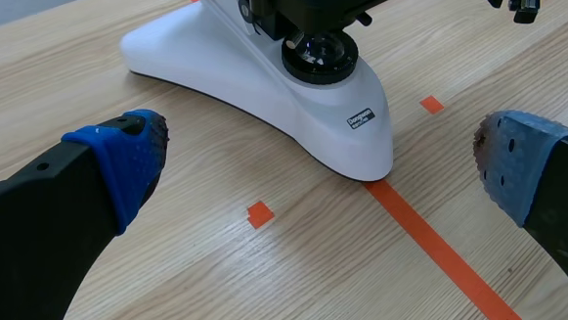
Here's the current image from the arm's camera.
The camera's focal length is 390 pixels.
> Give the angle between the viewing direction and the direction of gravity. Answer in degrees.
Around 33 degrees
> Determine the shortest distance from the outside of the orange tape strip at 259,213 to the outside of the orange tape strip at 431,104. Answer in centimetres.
Around 19.8 centimetres
